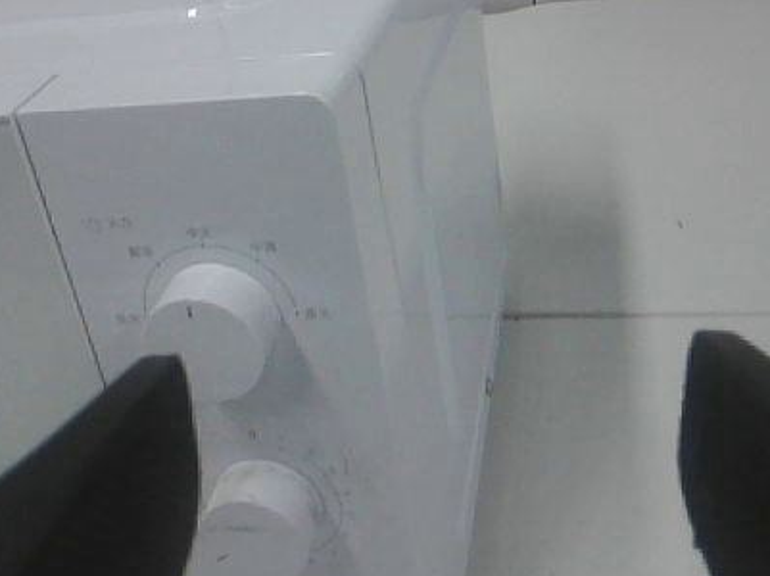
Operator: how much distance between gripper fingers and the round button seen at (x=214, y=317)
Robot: About 16 centimeters.
